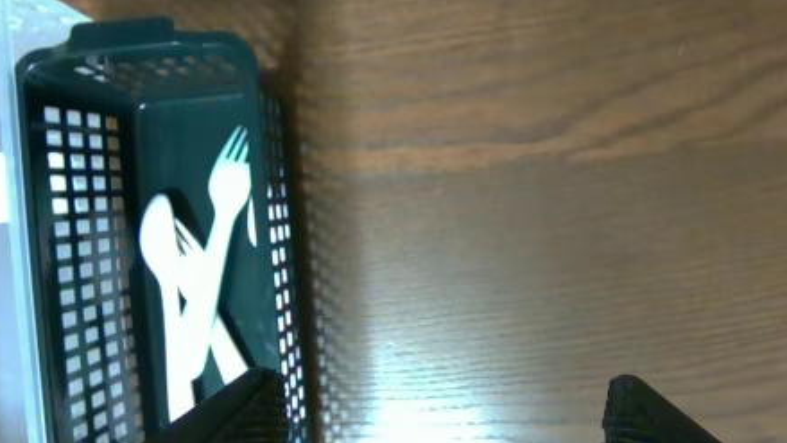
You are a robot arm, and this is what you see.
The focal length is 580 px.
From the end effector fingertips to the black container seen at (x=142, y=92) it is 0.331 m.
